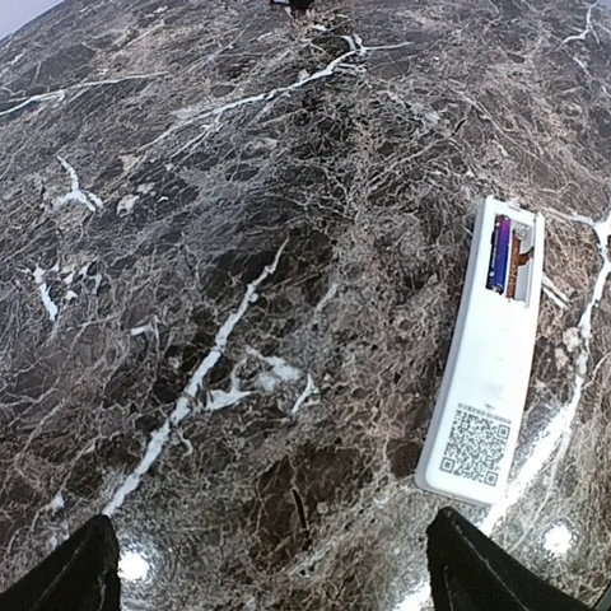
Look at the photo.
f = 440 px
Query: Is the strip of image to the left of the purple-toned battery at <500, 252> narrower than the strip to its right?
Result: No
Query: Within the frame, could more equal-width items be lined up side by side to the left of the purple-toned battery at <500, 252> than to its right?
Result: Yes
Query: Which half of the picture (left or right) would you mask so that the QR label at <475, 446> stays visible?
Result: Left
